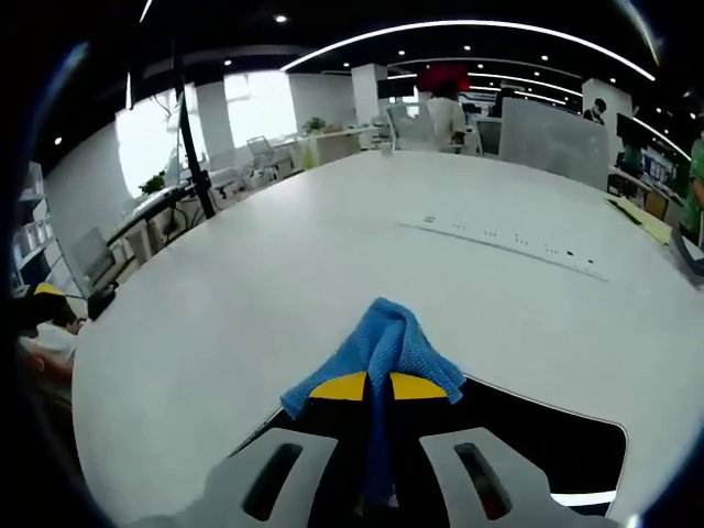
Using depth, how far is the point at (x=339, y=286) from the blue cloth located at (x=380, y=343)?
9.9 cm

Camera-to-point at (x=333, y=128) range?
339.9 cm

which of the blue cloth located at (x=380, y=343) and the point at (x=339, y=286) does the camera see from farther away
the point at (x=339, y=286)

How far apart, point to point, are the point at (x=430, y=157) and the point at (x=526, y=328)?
68.9 cm

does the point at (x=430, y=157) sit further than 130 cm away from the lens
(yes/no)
no

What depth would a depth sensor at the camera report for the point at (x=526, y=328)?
14.6 cm

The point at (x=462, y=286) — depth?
19.4 cm

